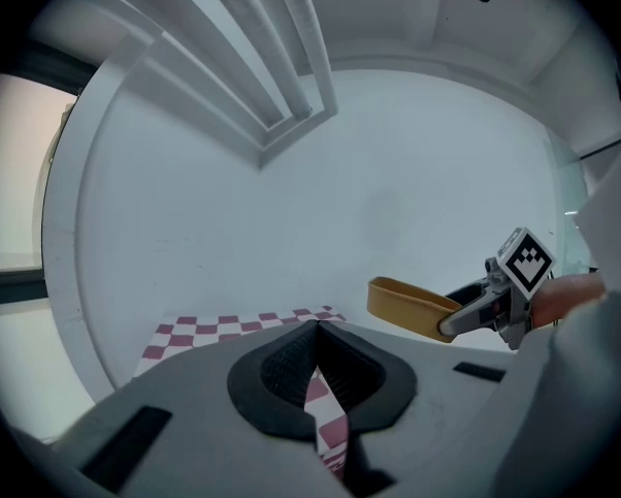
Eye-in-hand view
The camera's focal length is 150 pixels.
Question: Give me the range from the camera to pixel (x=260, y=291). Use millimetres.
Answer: About 1043 mm from the camera.

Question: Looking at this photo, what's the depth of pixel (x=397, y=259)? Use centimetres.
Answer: 78.2 cm or so.

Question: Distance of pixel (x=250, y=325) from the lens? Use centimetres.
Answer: Pixel (x=250, y=325) sits about 58.8 cm away.

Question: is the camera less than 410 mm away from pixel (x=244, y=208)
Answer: No

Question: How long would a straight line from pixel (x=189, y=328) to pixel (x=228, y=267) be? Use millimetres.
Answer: Roughly 445 mm in a straight line.

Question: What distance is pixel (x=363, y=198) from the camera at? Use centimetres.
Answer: Estimated at 82.4 cm.

